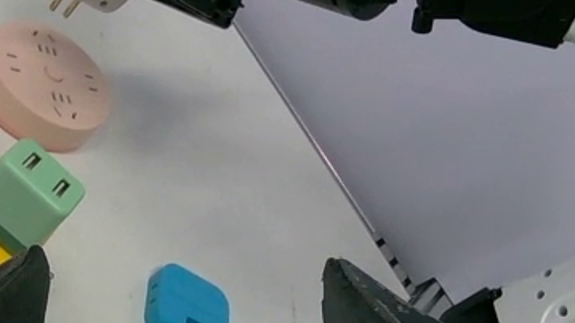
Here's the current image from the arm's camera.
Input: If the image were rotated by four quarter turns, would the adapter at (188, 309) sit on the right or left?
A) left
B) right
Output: A
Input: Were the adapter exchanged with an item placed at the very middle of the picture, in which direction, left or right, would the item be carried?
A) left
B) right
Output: A
